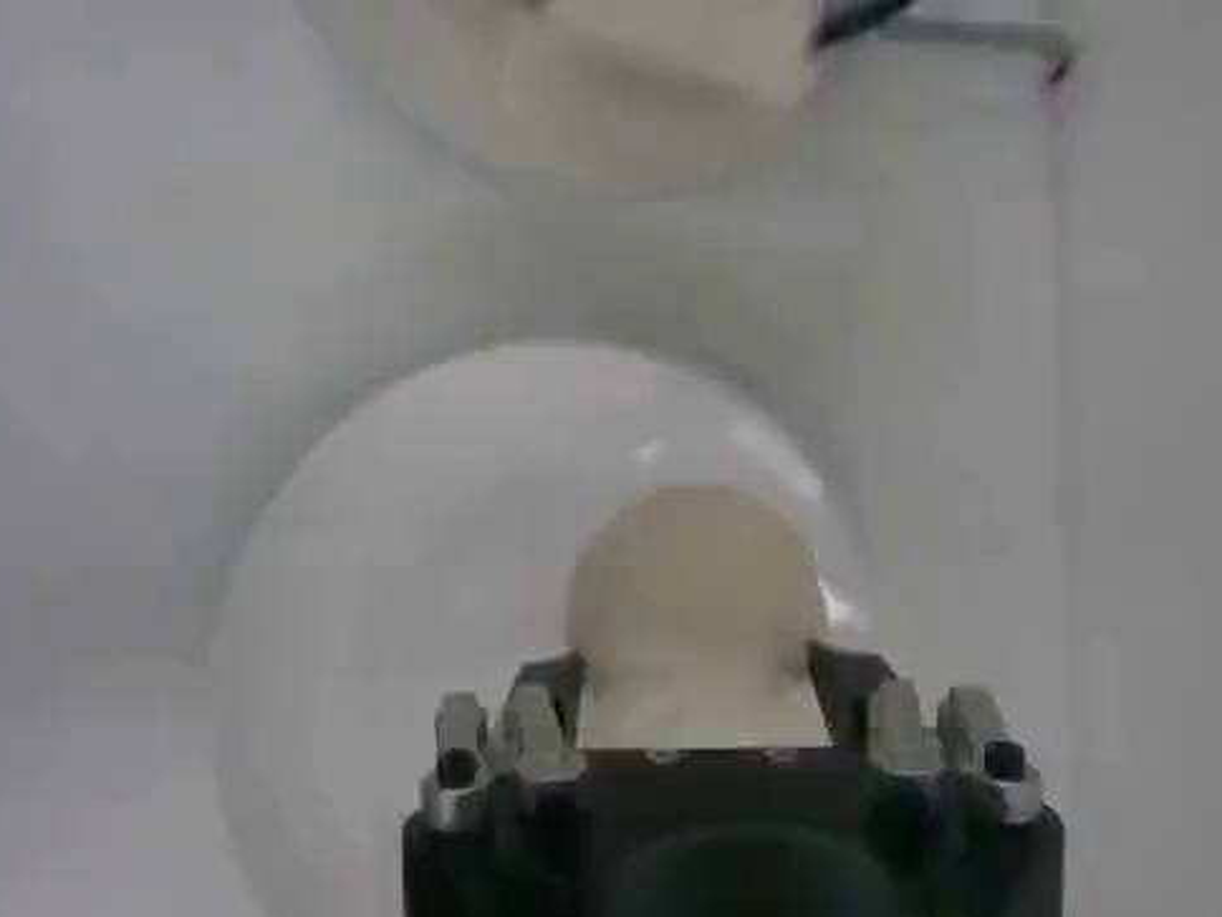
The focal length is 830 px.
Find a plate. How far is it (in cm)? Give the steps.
Position in the image: (357, 632)
Endpoints: (220, 773), (757, 409)
Size in pixels = √((757 − 220)² + (773 − 409)²) = 649 px
True size ≈ 28.4 cm
Distance = focal length × true size ÷ size in pixels = 830 × 28.4 ÷ 649 = 36.3 cm
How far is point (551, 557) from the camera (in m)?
0.38
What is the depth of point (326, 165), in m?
0.36
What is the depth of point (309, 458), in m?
0.34
